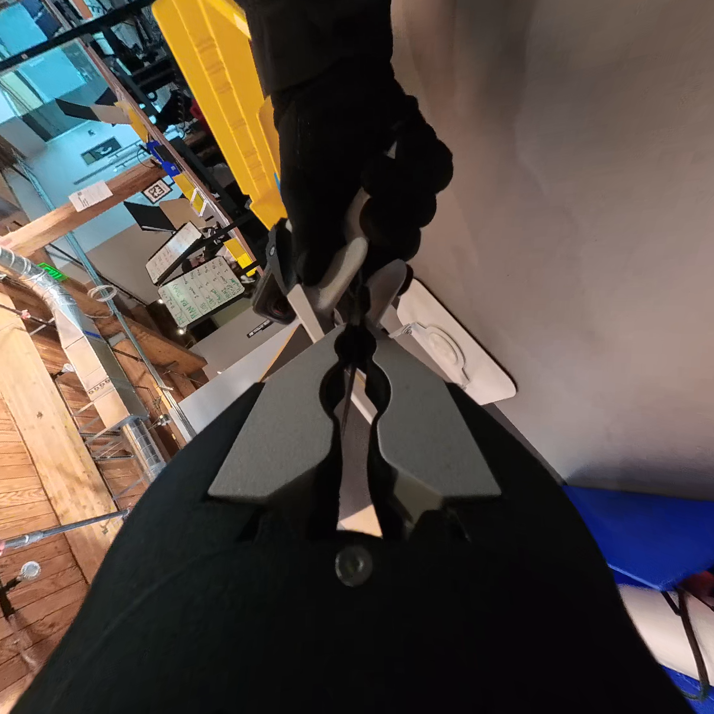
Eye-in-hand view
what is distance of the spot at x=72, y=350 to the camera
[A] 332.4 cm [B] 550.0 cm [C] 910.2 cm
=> [A] 332.4 cm
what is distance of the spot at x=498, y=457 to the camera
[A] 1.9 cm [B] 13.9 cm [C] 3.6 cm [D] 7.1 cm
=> [D] 7.1 cm
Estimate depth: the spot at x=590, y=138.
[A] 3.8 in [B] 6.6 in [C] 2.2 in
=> [B] 6.6 in
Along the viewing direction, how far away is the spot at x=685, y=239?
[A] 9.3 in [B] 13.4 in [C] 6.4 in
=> [C] 6.4 in
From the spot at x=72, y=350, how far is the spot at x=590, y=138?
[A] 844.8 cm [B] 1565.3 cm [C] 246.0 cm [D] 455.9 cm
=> [D] 455.9 cm
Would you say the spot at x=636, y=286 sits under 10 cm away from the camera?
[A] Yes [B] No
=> [B] No
